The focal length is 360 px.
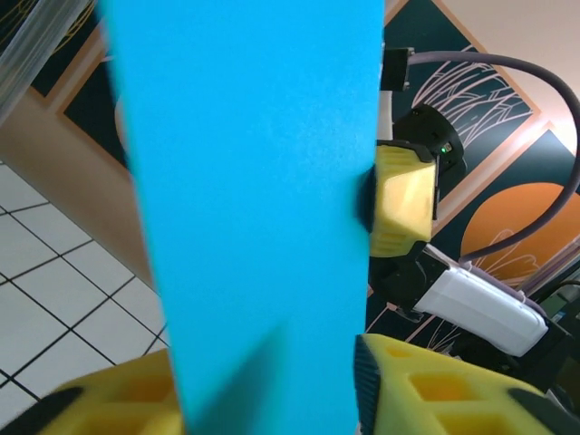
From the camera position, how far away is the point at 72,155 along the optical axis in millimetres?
712

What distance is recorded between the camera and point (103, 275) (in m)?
0.60

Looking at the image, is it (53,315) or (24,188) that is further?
(24,188)

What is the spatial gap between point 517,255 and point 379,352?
0.81 metres

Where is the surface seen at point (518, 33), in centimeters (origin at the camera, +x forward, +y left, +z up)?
(65.0, -42.2, 34.0)

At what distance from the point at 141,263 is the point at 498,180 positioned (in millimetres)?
721

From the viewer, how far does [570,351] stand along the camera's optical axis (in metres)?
0.39

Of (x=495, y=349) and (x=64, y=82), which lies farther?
(x=64, y=82)

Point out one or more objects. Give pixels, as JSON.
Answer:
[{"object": "sheet", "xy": [255, 181]}]

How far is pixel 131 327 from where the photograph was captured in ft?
1.84

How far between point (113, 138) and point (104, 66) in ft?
0.44

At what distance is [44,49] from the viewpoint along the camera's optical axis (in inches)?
26.13

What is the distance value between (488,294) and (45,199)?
2.309 ft

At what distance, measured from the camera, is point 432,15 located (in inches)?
25.17

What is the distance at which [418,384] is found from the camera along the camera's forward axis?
68 mm

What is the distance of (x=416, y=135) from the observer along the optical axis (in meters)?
0.28

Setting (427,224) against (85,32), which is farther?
(85,32)

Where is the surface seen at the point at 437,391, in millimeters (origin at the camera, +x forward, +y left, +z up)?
(70, -29, -34)
